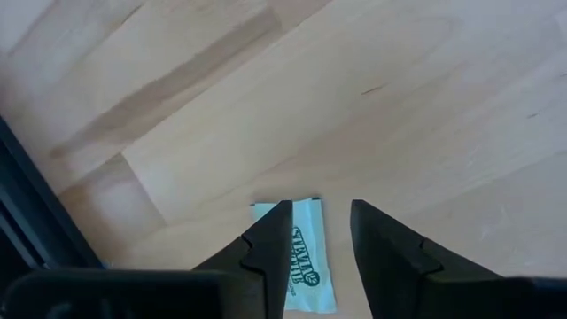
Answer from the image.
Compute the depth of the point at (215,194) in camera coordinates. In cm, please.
Roughly 14.9 cm from the viewpoint.

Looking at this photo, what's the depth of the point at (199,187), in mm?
Roughly 150 mm from the viewpoint.

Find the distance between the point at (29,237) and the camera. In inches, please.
The camera is 6.4 in from the point at (29,237).

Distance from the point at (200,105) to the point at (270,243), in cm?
About 9.2 cm apart.

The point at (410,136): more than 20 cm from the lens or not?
no

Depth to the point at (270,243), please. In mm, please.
Roughly 70 mm from the viewpoint.

